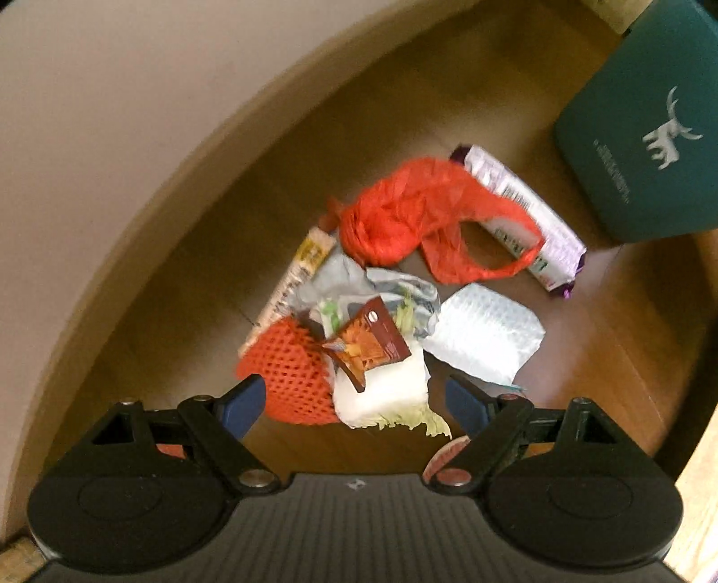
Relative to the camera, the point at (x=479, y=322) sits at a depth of 329 mm.
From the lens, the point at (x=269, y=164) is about 335 mm away.
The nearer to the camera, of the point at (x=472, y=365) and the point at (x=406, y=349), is the point at (x=406, y=349).
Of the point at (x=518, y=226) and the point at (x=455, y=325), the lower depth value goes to the point at (x=518, y=226).
